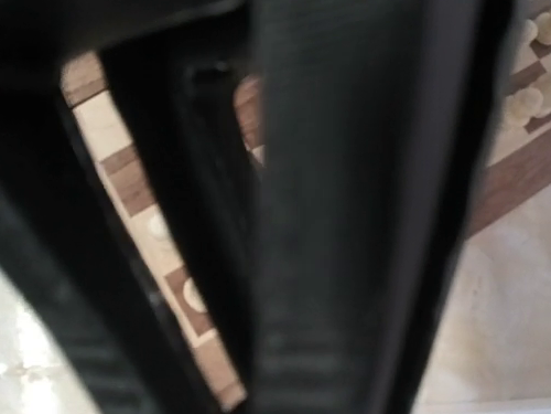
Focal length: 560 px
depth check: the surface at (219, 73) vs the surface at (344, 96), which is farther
surface at (219, 73)
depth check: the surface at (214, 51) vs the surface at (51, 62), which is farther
surface at (214, 51)
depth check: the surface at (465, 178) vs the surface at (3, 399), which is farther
surface at (3, 399)
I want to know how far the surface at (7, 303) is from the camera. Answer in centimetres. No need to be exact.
26
